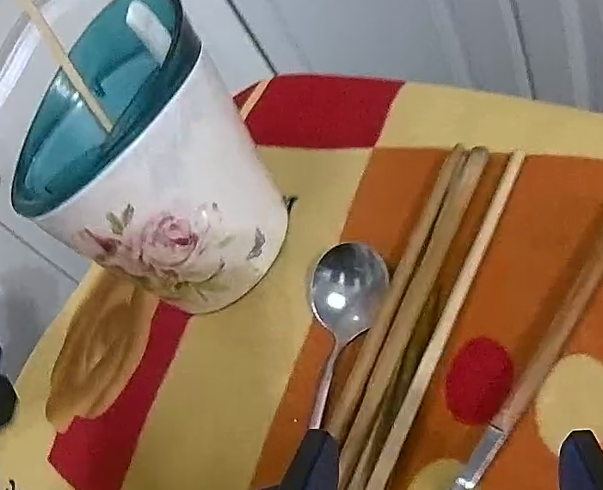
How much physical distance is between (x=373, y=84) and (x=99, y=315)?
243 mm

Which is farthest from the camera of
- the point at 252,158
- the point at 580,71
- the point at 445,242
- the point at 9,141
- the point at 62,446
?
the point at 9,141

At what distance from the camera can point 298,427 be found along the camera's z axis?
0.22 m

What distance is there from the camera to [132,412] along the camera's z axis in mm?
281

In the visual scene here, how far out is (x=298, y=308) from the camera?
26.2 centimetres

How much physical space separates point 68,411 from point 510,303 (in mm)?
278

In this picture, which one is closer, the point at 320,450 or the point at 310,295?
the point at 320,450

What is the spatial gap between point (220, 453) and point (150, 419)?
5.6cm

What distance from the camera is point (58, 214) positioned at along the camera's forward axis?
0.21 metres

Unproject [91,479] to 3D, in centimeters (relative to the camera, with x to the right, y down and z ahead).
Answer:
(-12.9, 12.7, 27.0)

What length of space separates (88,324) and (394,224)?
228 mm

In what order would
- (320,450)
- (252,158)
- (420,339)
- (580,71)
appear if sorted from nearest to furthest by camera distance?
1. (320,450)
2. (420,339)
3. (252,158)
4. (580,71)

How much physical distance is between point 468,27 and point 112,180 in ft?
1.72

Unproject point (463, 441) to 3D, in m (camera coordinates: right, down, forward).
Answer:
(0.059, 0.074, 0.182)

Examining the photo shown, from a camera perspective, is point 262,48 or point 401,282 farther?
point 262,48

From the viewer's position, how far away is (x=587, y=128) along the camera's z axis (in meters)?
0.24

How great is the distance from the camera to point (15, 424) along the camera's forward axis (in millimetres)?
341

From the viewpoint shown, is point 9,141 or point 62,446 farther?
point 9,141

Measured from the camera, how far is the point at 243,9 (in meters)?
0.80

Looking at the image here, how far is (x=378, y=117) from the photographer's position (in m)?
0.32

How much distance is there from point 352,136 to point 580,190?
147 mm

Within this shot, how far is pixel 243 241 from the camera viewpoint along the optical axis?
0.875ft

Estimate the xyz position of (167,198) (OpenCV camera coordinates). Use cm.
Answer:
(-5.9, -2.1, 22.5)
